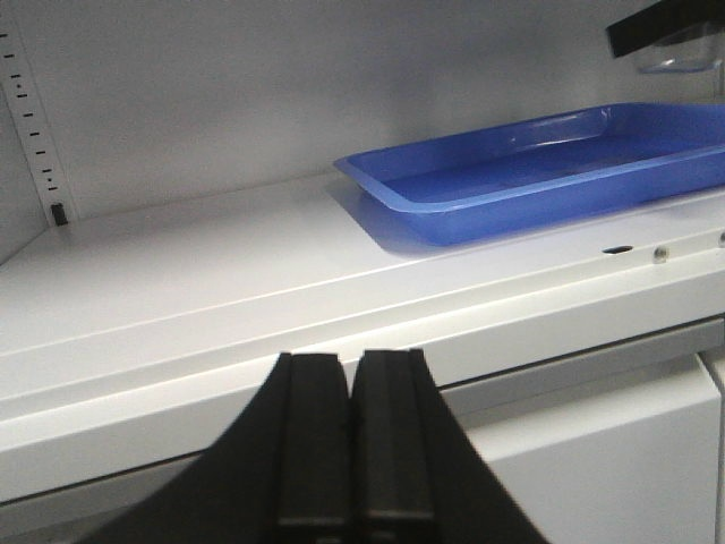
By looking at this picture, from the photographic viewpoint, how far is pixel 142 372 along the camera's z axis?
0.826 feet

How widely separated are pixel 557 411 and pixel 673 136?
361 millimetres

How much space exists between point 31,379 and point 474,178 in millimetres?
380

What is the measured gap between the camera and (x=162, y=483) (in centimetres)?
24.4

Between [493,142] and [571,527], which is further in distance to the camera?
[493,142]

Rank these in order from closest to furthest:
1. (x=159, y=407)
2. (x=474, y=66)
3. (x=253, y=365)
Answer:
(x=159, y=407) < (x=253, y=365) < (x=474, y=66)

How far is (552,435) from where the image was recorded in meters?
0.284

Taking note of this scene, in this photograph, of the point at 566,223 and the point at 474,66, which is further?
the point at 474,66

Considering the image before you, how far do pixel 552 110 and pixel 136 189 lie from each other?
1.695 ft

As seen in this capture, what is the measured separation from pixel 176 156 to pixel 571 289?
0.484m

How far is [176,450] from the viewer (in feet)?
0.784

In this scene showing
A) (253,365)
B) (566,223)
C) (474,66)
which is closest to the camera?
(253,365)

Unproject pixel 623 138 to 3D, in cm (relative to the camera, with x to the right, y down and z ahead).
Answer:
(28.3, -11.1, 58.2)

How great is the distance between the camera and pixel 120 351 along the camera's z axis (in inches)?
10.87

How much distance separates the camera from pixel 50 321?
0.333m

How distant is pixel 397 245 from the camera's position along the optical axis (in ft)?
1.196

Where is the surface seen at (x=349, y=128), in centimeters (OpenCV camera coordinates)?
(0.0, -14.0, 66.6)

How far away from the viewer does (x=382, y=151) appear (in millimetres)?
556

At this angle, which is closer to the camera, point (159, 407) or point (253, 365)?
point (159, 407)

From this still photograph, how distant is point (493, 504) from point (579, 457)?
24.9 cm

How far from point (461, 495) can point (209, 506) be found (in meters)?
0.032

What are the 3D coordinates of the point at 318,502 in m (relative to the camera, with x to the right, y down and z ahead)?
(-0.004, 0.033, 0.073)

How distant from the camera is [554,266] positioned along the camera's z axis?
0.288 m
